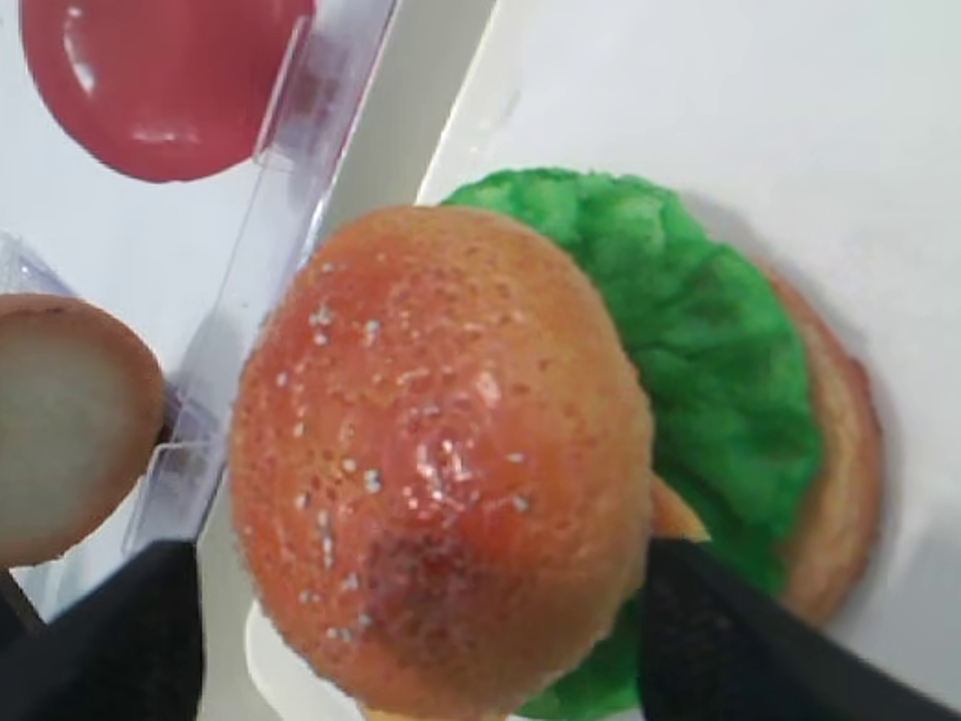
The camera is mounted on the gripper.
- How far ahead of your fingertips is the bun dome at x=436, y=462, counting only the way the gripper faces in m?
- ~0.007 m
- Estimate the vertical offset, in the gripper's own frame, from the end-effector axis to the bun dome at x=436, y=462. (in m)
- Up 0.017 m
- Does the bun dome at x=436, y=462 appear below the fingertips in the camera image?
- No
